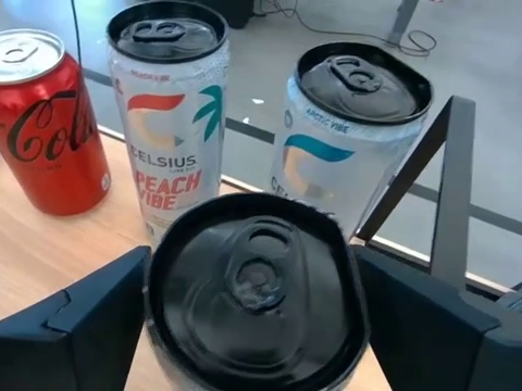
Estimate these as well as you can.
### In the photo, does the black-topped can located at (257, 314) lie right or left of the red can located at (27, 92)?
Right.

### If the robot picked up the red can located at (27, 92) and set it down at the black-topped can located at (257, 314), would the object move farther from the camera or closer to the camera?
Closer.

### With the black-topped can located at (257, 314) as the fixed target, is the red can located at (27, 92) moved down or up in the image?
Down.

